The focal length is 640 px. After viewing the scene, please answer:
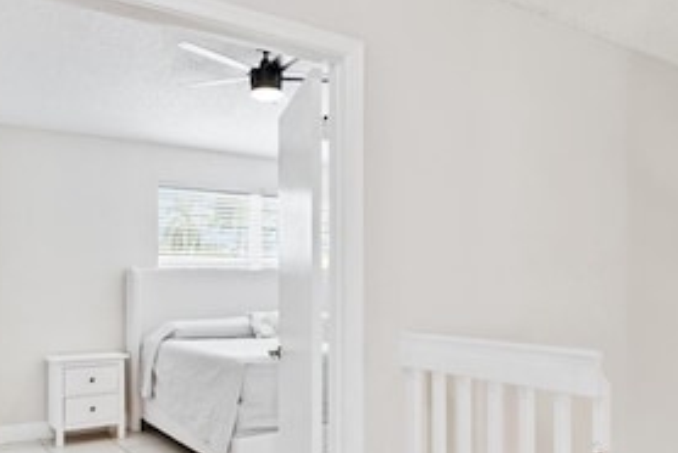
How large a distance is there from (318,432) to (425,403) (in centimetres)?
40

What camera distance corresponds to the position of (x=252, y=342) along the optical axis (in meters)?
4.92

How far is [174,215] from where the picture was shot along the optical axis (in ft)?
18.8

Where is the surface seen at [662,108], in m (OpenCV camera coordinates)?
(1.81, -0.65, 3.47)

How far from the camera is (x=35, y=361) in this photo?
4.91m

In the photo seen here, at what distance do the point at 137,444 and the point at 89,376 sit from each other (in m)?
0.62

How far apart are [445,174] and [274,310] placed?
358 centimetres

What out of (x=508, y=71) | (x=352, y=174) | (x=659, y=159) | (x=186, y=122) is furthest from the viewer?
(x=186, y=122)

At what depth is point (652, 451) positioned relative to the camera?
10.7ft

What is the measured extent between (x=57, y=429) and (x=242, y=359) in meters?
1.74

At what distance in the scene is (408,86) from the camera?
2.41m

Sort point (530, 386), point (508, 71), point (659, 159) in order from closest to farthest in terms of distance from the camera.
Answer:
point (530, 386), point (508, 71), point (659, 159)

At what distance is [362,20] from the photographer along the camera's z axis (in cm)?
233

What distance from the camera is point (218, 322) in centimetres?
517

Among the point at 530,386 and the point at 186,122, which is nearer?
the point at 530,386

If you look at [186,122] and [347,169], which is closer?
[347,169]

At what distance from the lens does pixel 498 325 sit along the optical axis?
2.60 meters

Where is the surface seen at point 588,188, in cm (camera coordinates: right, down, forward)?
(123, -18, 304)

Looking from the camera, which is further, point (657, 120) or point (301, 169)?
point (657, 120)

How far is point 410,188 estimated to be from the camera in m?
2.37

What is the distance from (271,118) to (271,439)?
7.59 feet

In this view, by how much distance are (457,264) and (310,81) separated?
89 cm

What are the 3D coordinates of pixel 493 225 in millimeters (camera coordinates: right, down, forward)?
(658, 3, 2624)
